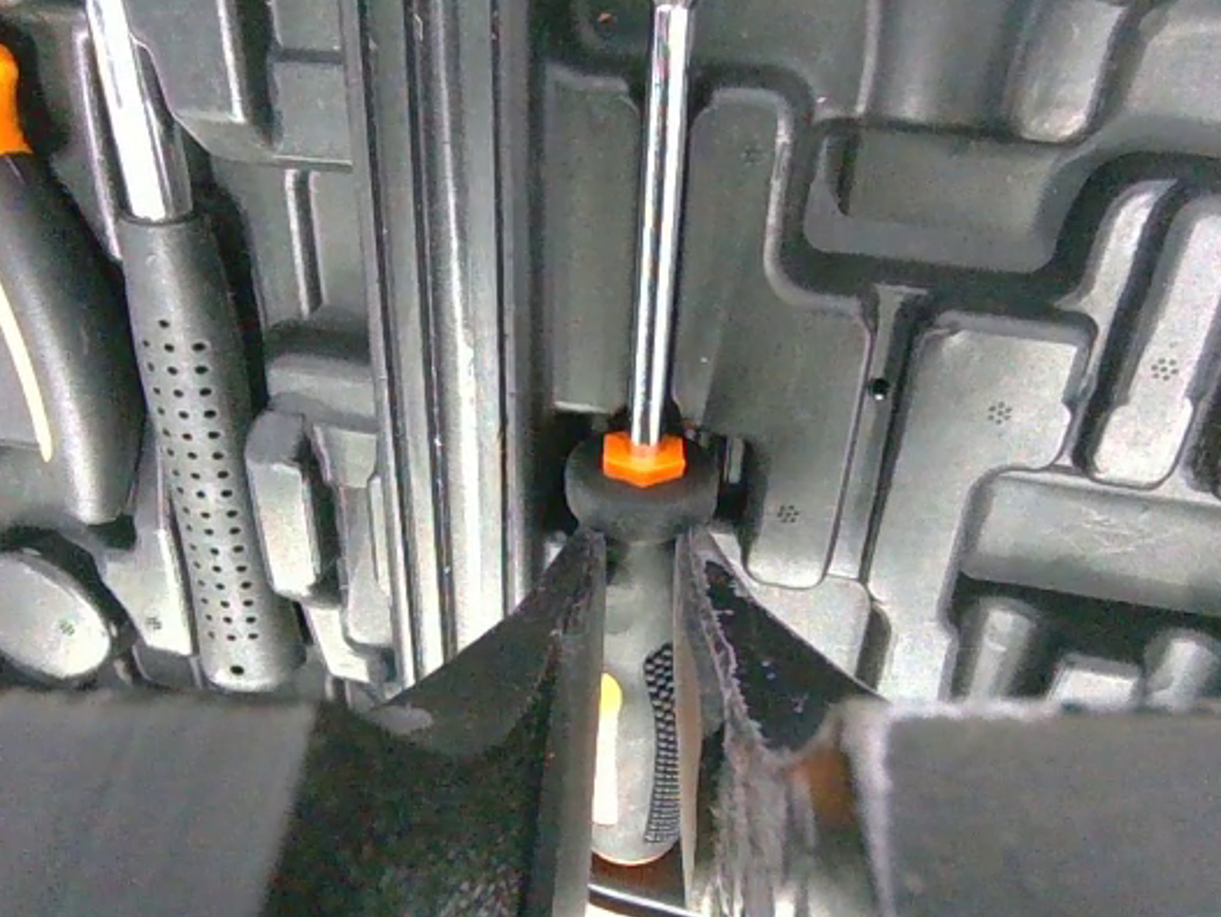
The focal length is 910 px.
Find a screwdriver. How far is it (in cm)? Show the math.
Location: (184, 323)
Opposite edges: (125, 286), (221, 267)
Size in the image = √((221 - 125)² + (286 - 267)²) = 98 px
Actual size ≈ 1.6 cm
Depth = focal length × actual size / size in the image = 910 × 1.6 / 98 = 14.9 cm
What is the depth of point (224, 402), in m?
0.161
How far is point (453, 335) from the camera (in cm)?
13.3
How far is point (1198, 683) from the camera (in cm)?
15.0
